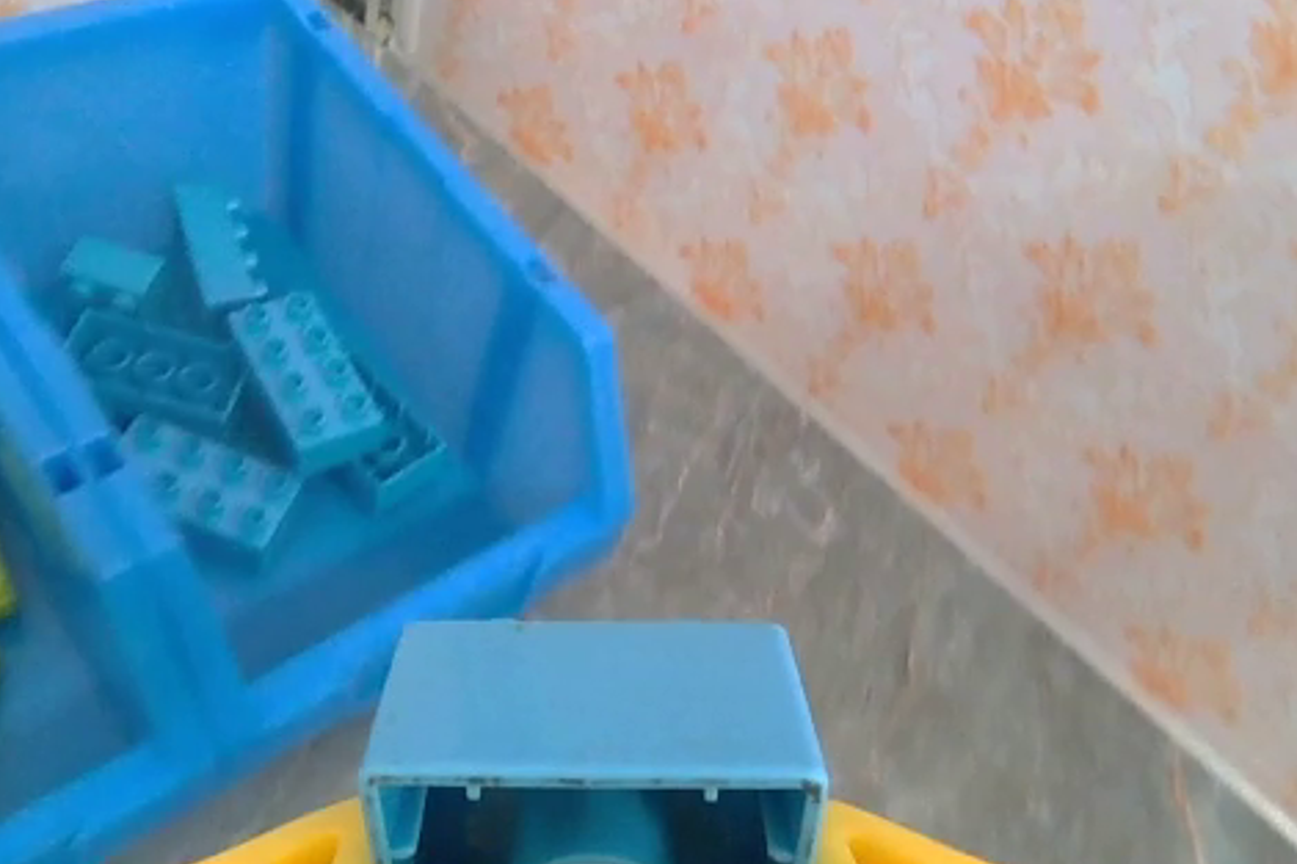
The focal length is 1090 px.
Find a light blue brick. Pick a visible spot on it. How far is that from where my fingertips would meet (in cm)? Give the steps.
Where the fingertips would meet: pixel (590, 862), depth ≈ 9.4 cm
Light blue brick: pixel (329, 418), depth ≈ 37.4 cm
Forward = object depth − fingertip depth = 37.4 − 9.4 = 28.0 cm
Right of the fingertips ≈ -8.6 cm
Down from the fingertips ≈ -4.9 cm
Straight-line distance = √(forward² + right² + down²) = √(28.0² + (-8.6)² + (-4.9)²) = 29.7 cm
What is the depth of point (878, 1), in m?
0.43
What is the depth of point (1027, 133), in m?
0.41
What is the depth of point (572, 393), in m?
0.35
